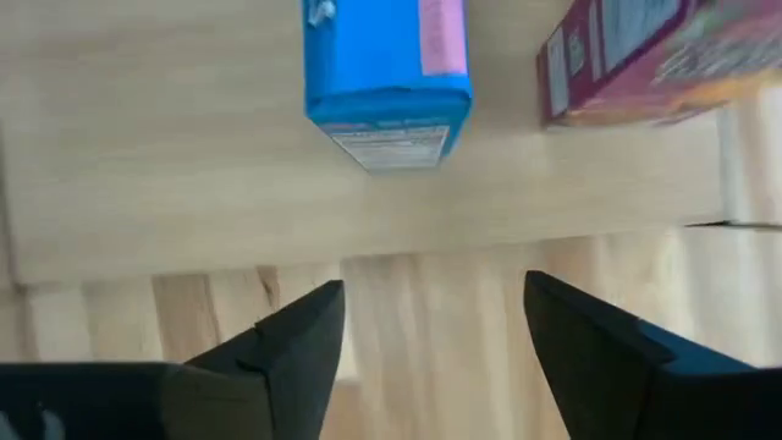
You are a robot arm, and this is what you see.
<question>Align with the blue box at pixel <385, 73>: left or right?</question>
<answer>left</answer>
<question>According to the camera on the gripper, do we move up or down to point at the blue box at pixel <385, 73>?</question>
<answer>up</answer>
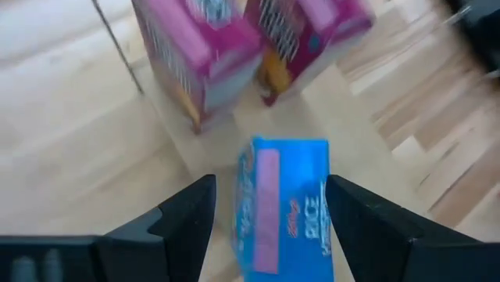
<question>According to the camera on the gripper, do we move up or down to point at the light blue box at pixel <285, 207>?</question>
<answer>down</answer>
